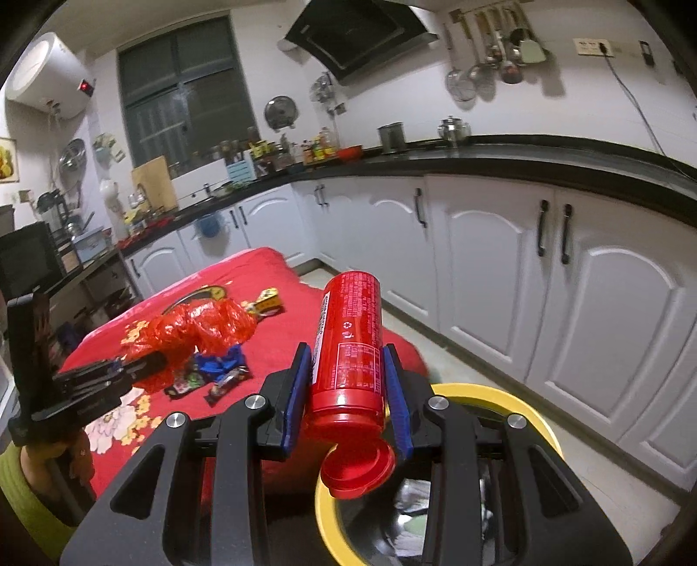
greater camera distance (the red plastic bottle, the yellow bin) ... yellow bin
